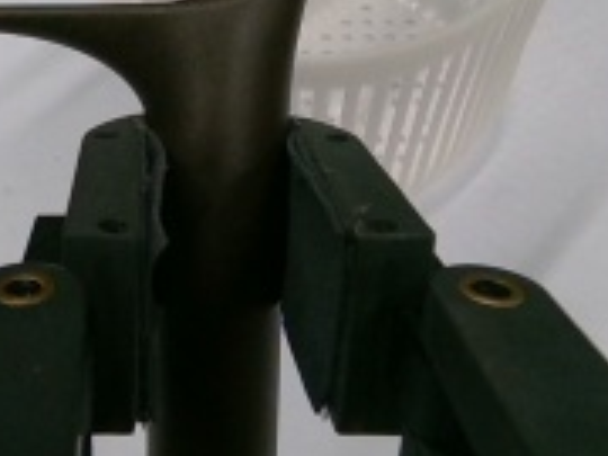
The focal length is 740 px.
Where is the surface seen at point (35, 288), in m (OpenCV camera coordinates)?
(-0.027, 0.006, 0.072)

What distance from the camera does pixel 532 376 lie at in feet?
0.219

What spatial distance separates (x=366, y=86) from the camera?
0.600 ft

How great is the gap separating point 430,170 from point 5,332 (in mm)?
196

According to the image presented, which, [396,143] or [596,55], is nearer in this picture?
[396,143]

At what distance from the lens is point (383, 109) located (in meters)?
0.195

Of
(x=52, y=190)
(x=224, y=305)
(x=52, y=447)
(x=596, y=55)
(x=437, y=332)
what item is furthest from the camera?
(x=596, y=55)

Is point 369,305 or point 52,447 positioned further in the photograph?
point 369,305

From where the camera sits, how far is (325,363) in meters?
0.087

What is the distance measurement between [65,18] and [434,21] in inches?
9.00

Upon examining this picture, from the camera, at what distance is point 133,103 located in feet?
0.911

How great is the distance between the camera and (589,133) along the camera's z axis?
0.280m

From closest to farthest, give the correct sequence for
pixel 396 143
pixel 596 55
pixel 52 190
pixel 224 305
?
pixel 224 305 → pixel 396 143 → pixel 52 190 → pixel 596 55

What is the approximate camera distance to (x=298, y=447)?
0.720ft

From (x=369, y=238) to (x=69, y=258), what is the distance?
0.032m

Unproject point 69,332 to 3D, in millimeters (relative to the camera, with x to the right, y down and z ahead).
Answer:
(-21, 10, 65)

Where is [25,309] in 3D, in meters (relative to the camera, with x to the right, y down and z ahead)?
(-0.027, 0.008, 0.067)

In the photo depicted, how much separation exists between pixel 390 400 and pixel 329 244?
0.019 meters

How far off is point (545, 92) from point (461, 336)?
0.237 m

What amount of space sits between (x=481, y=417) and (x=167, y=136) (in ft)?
0.169

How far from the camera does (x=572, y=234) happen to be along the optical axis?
25.9 centimetres

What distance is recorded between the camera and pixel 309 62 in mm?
172

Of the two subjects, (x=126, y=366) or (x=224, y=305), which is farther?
(x=224, y=305)
